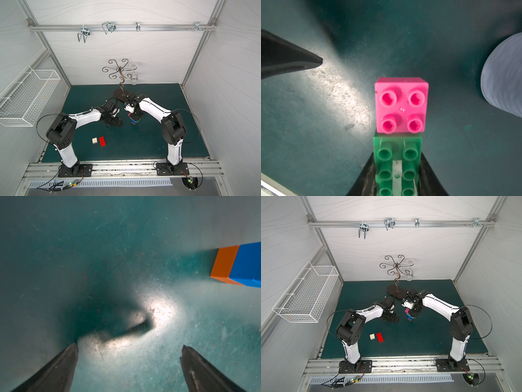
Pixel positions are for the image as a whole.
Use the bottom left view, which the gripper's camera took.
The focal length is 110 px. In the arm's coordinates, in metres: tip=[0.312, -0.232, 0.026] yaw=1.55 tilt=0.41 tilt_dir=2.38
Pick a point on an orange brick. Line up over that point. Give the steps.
Orange brick: at (223, 264)
Where the gripper would land: (125, 342)
Error right in the picture ~ 0.102 m
Error up in the picture ~ 0.072 m
Picture right, in the arm's axes = (cos(yaw), sin(yaw)) = (cos(1.55), sin(1.55)) = (0.021, 1.000)
Picture up, in the arm's axes = (-sin(yaw), cos(yaw)) = (-1.000, 0.021)
Move = error right * picture right + error up * picture up = 0.102 * (0.021, 1.000) + 0.072 * (-1.000, 0.021) = (-0.070, 0.104) m
New position = tip + move = (0.312, -0.232) + (-0.070, 0.104) = (0.242, -0.128) m
Distance to move = sqrt((-0.070)**2 + 0.104**2) = 0.125 m
Lined up before the move (within 0.02 m)? 0.125 >= 0.02, so no
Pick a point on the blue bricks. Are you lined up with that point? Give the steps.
Blue bricks: at (254, 264)
Where the gripper would land: (125, 342)
Error right in the picture ~ 0.104 m
Error up in the picture ~ 0.071 m
Picture right, in the arm's axes = (cos(yaw), sin(yaw)) = (cos(1.55), sin(1.55)) = (0.021, 1.000)
Picture up, in the arm's axes = (-sin(yaw), cos(yaw)) = (-1.000, 0.021)
Move = error right * picture right + error up * picture up = 0.104 * (0.021, 1.000) + 0.071 * (-1.000, 0.021) = (-0.069, 0.105) m
New position = tip + move = (0.312, -0.232) + (-0.069, 0.105) = (0.243, -0.127) m
Distance to move = sqrt((-0.069)**2 + 0.105**2) = 0.126 m
Lined up (within 0.02 m)? 0.126 >= 0.02, so no
